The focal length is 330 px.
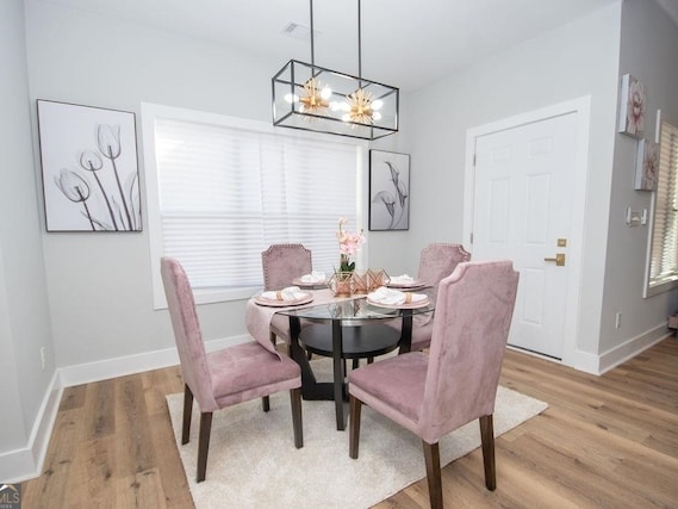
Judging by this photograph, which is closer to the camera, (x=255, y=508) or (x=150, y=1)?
(x=255, y=508)

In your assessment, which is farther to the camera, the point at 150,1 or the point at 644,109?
the point at 644,109

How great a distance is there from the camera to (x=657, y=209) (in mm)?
3272

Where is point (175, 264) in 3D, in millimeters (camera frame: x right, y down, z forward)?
(-712, 41, 1398)

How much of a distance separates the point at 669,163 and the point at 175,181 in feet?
15.3

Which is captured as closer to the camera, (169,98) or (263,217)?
(169,98)

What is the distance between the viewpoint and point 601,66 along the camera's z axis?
2553mm

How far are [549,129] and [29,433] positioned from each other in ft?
13.4

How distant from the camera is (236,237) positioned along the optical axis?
311cm

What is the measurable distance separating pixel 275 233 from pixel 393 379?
217 cm

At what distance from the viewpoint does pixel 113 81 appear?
8.01ft

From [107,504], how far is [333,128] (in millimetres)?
3438

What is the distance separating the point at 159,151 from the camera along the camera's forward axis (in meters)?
2.70

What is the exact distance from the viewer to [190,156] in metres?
2.83

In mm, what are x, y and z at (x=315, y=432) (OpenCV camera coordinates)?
(-142, 1036, 1906)

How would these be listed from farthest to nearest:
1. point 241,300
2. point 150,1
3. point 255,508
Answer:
point 241,300, point 150,1, point 255,508

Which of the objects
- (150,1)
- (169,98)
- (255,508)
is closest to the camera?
(255,508)

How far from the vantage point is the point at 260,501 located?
141cm

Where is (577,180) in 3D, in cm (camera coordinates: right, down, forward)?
(192, -60, 272)

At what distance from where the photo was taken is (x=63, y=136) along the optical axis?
2.25 metres

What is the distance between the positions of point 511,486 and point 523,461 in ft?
0.73

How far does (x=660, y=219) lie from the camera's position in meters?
3.41

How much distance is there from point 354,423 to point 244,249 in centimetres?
202
